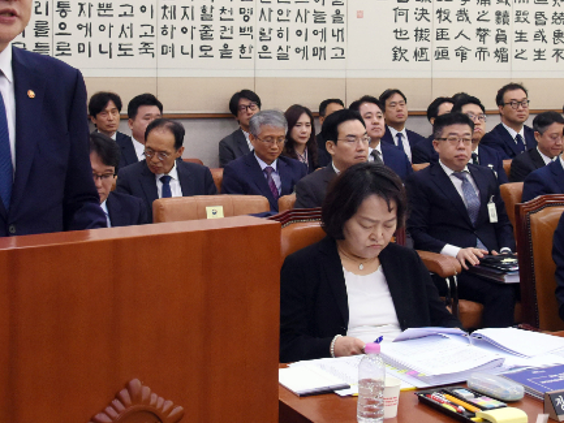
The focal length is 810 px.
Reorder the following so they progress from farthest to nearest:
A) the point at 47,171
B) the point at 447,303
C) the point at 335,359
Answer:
1. the point at 447,303
2. the point at 335,359
3. the point at 47,171

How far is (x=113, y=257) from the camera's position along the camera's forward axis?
867mm

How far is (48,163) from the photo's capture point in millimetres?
1298

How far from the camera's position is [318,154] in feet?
17.4

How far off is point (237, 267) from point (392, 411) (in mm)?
565

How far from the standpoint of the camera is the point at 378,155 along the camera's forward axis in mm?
4687

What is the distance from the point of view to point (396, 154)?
4889 millimetres

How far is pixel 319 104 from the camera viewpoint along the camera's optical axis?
5.70m

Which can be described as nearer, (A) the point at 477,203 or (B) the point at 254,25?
(A) the point at 477,203

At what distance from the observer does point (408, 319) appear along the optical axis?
225 centimetres

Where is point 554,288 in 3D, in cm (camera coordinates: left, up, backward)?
(-89, -25, -268)

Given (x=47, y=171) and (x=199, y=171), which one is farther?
(x=199, y=171)

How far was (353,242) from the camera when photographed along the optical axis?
7.36 ft

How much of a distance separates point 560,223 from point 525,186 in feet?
4.20

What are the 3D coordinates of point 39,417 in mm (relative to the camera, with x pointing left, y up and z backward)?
(251, -213, -844)

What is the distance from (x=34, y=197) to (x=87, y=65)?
13.2ft

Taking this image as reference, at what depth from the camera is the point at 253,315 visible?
983 mm

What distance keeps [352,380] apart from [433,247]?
7.03 ft

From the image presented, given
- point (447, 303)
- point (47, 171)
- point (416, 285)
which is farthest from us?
point (447, 303)

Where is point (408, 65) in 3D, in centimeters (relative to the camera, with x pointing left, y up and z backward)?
(-94, 109, -608)

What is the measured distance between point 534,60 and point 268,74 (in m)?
2.30

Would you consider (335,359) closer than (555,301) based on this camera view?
Yes

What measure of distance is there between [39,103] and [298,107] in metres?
4.00
